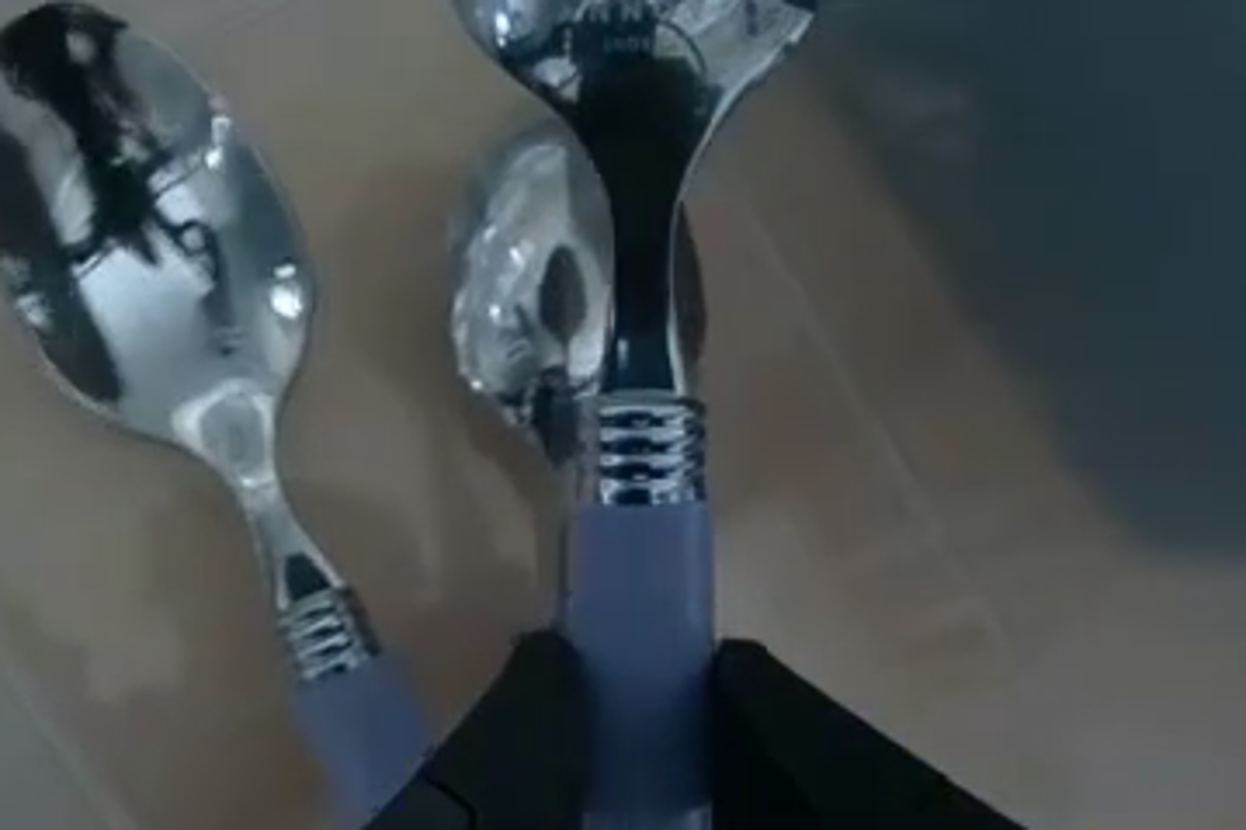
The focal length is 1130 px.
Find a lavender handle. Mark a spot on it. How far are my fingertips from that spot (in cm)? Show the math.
Where the fingertips would meet: pixel (656, 699), depth ≈ 11.0 cm
Lavender handle: pixel (362, 720), depth ≈ 13.9 cm
Forward = object depth − fingertip depth = 13.9 − 11.0 = 2.9 cm
Right of the fingertips ≈ -3.3 cm
Down from the fingertips ≈ 0.8 cm
Distance = √(forward² + right² + down²) = √(2.9² + (-3.3)² + 0.8²) = 4.5 cm
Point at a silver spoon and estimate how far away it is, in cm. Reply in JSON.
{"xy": [154, 265], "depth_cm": 13.4}
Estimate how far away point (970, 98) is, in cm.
18.1
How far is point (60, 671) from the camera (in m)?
0.139
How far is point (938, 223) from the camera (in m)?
0.178
